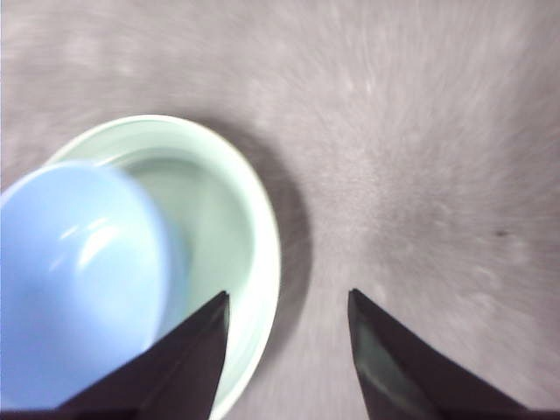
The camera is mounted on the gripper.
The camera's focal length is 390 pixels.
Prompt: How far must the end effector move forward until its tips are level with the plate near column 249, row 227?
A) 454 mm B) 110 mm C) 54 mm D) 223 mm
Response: B)

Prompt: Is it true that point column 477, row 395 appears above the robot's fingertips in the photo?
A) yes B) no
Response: B)

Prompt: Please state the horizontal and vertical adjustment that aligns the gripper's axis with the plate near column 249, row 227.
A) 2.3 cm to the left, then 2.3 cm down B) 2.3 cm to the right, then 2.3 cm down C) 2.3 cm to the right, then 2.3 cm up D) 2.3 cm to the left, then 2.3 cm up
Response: A)

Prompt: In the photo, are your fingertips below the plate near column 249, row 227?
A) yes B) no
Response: A)

